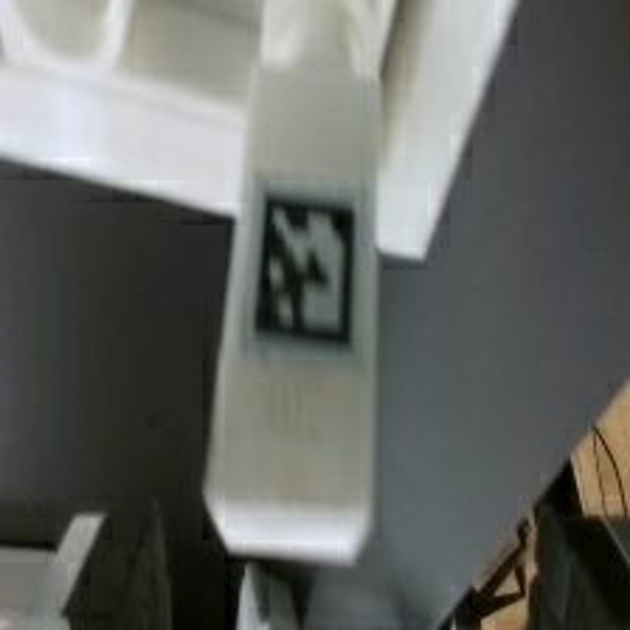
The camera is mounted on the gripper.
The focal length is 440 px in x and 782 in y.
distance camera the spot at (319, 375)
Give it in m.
0.10

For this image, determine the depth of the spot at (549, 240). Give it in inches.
8

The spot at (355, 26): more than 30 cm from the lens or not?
No.

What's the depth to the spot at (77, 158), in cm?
15

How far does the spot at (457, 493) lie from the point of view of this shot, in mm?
325

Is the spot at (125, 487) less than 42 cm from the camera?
Yes.

